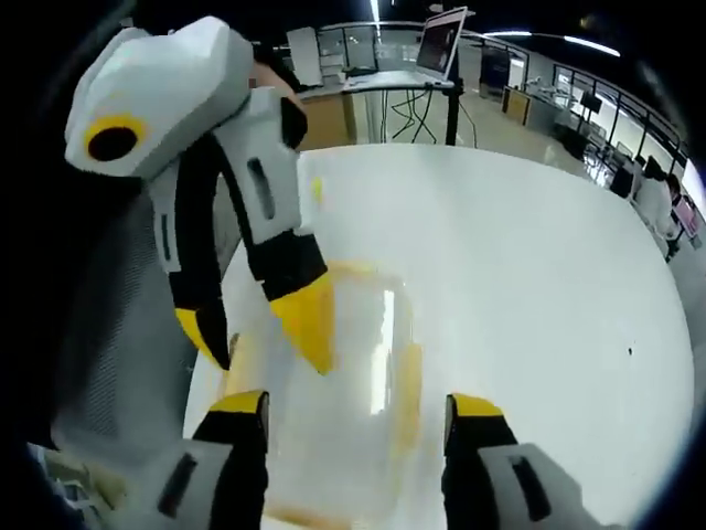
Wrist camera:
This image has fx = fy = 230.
> How far is the surface at (377, 451) from where the picture was taken in mm? Just the number.
157
> which one closer to camera, the surface at (243, 221) or the surface at (413, 250)?
surface at (243, 221)
> The surface at (352, 422) — depth in mm? Just the number.
174
> I'd like to know which is nearer the camera: the surface at (397, 472) or the surface at (314, 361).
surface at (314, 361)
> Depth to the surface at (310, 342), please. Report lengths in mm. Just the number.
103
> Distance, the surface at (314, 361) to the surface at (310, 342) in mm? Just the number.
12
